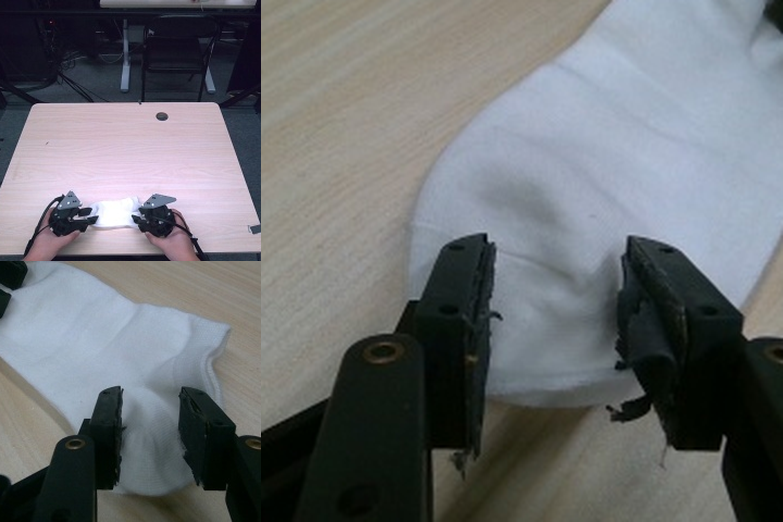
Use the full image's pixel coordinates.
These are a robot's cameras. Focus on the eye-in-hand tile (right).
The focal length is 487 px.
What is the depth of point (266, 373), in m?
0.101
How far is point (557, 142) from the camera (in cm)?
12.1
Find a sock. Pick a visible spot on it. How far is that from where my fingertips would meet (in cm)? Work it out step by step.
Where the fingertips would meet: pixel (560, 280), depth ~ 11.2 cm
Sock: pixel (647, 153), depth ~ 13.2 cm
Forward = object depth - fingertip depth = 13.2 - 11.2 = 2.0 cm
Right of the fingertips ~ 2.6 cm
Down from the fingertips ~ -3.3 cm
Total distance = sqrt(forward**2 + right**2 + down**2) = sqrt(2.0**2 + 2.6**2 + (-3.3)**2) = 4.7 cm
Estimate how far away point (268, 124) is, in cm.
12.9
